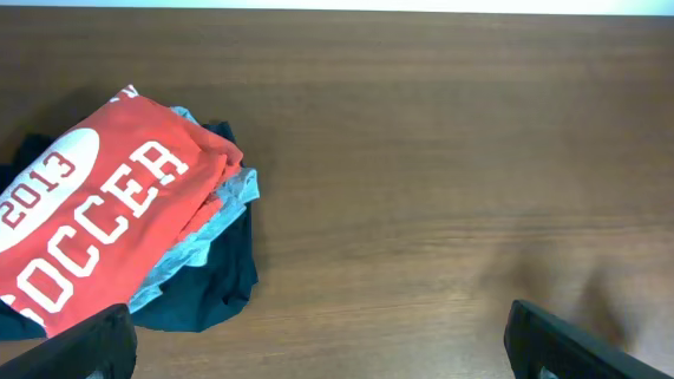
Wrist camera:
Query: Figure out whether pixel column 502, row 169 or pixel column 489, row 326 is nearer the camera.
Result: pixel column 489, row 326
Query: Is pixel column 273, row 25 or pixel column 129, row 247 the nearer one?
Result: pixel column 129, row 247
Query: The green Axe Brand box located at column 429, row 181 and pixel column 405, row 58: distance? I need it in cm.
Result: I don't see any green Axe Brand box in this image.
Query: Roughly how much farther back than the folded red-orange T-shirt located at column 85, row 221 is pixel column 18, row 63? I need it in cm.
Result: 16.9 cm
